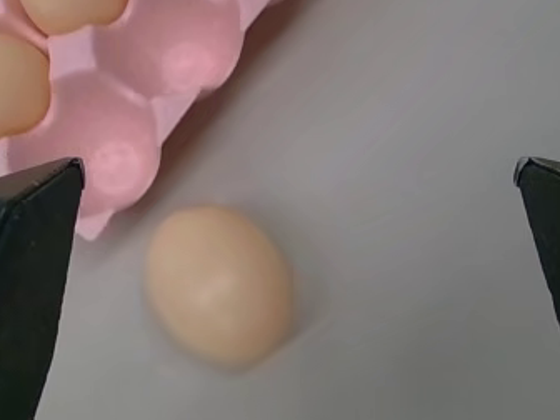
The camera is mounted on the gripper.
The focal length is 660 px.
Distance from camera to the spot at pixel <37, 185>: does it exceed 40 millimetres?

Yes.

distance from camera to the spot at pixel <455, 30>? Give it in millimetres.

Around 233 millimetres.

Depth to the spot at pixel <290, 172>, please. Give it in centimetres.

Its depth is about 22.2 centimetres.

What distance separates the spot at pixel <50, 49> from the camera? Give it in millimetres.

Depth: 209 millimetres.

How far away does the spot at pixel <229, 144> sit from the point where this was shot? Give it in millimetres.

Roughly 228 millimetres.

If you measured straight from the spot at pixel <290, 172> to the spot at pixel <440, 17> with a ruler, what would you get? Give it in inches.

Just about 3.2 inches.

